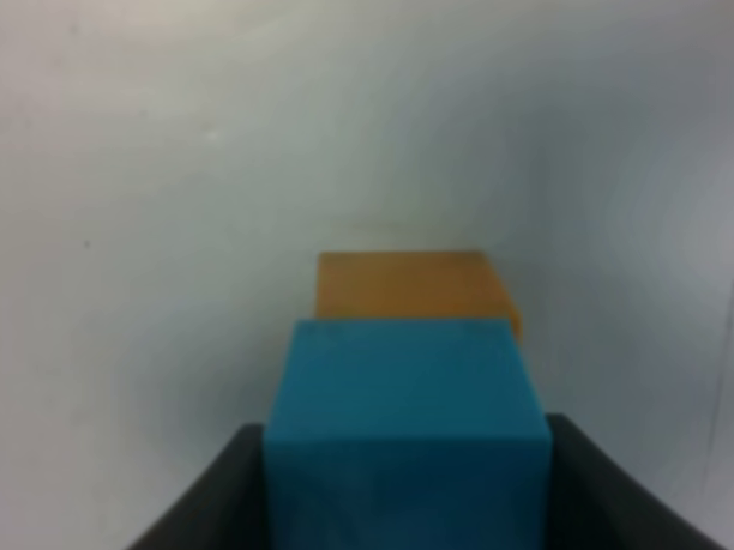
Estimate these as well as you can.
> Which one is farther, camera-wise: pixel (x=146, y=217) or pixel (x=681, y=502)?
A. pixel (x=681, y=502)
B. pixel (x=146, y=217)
B
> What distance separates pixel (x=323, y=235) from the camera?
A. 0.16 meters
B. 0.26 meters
A
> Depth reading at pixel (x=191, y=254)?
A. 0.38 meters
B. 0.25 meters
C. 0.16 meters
C
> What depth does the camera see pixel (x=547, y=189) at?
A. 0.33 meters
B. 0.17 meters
B
